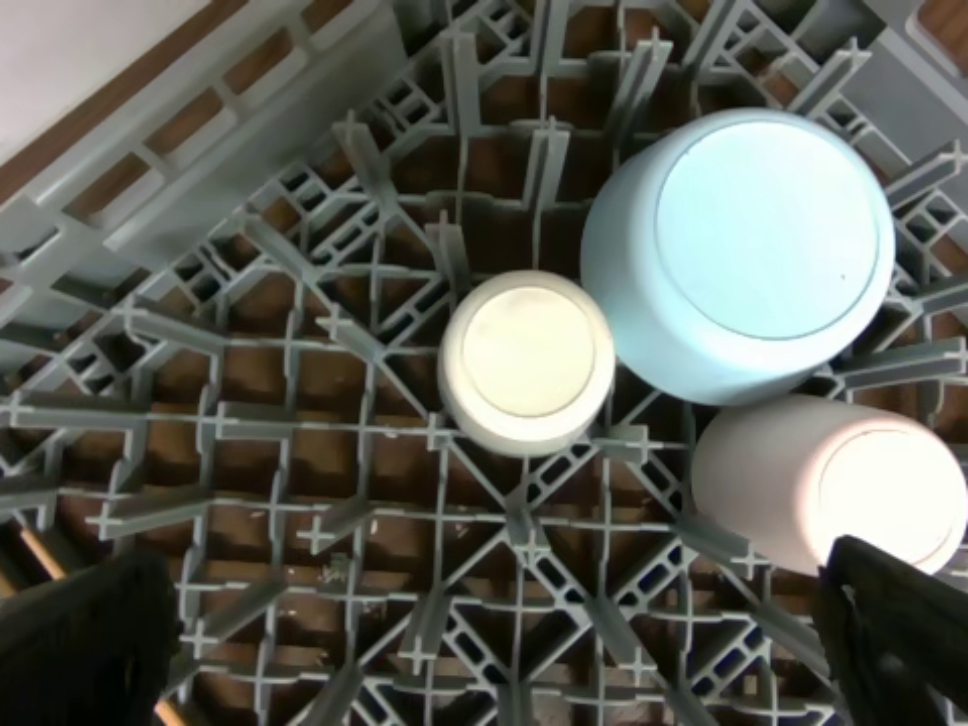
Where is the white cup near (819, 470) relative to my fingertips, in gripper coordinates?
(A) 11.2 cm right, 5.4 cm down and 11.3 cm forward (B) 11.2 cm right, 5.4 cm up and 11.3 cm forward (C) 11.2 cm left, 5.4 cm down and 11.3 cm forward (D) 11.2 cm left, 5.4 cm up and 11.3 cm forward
A
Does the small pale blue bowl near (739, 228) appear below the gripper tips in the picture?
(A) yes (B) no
B
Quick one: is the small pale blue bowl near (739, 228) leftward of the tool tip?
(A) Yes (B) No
B
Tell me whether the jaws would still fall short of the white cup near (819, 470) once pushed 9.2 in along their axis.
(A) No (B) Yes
A
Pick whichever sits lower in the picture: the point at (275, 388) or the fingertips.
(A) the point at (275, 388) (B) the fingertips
B
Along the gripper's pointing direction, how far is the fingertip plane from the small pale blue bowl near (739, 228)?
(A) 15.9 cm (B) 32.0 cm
A
